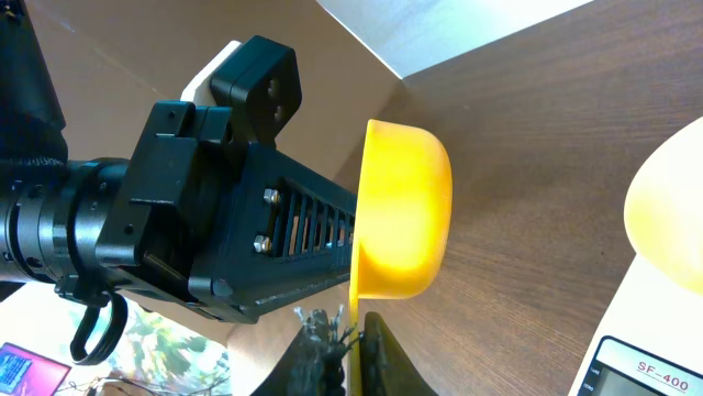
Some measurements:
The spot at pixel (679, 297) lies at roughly 8.0 inches from the camera.
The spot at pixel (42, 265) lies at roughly 5.5 inches from the camera.
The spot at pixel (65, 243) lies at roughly 5.2 inches from the camera.
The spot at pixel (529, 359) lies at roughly 10.8 inches from the camera.
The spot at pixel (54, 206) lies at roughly 5.3 inches from the camera.
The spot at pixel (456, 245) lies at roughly 16.3 inches from the camera.
